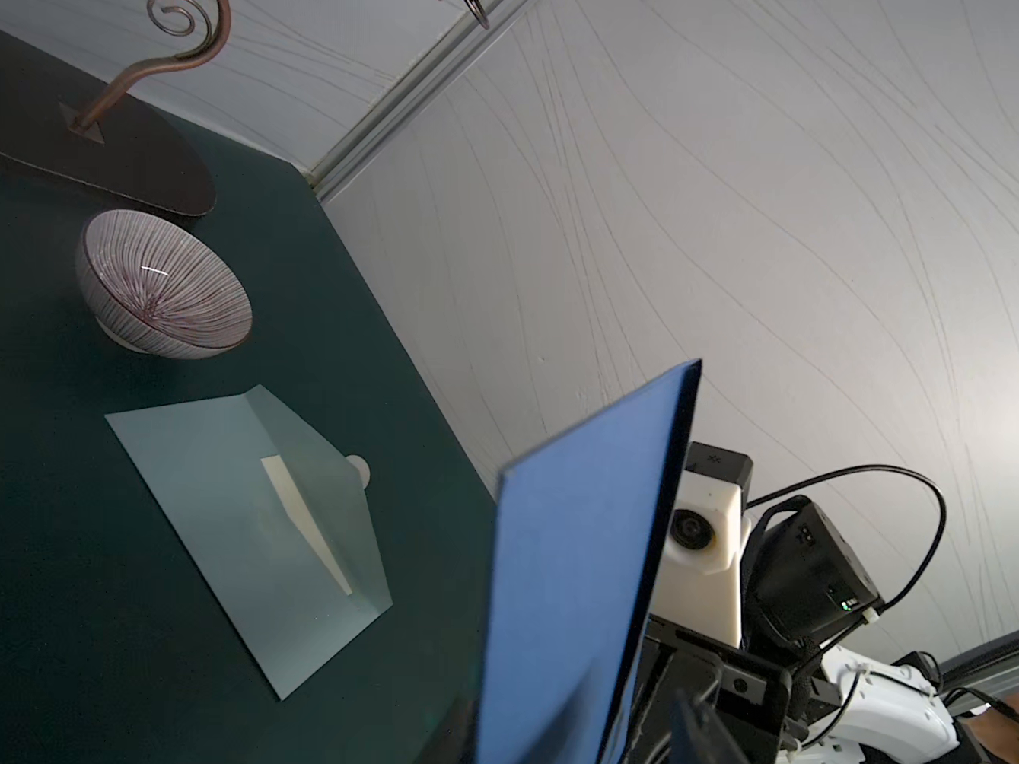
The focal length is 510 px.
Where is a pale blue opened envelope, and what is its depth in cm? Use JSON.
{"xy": [254, 530], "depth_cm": 39.4}
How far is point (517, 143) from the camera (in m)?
0.697
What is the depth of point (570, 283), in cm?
70.5
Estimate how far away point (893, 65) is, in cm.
58.1
